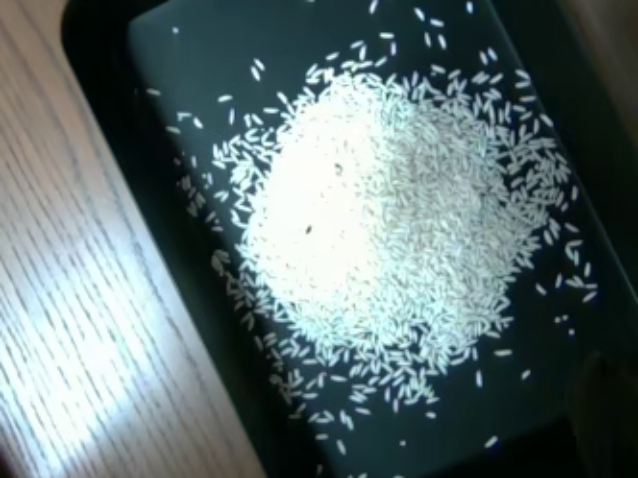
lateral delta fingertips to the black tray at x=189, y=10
left 1.5 inches

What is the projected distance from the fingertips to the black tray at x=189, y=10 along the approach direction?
8.6 inches

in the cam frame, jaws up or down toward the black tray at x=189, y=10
up

